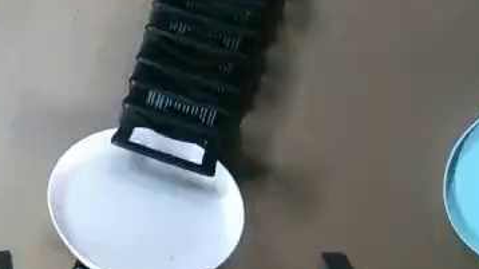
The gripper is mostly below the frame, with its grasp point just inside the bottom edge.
Query: the depth at the black slotted rack near (210, 20)? Measure in inches.
Result: 20.2 in
Query: If we only count the gripper's forward direction, how far is the white plate near (146, 209) from the fingertips? Measure in inches.
Result: 13.1 in
Query: lateral delta fingertips to the white plate near (146, 209)
Measure in inches.
Result: 1.7 in to the left
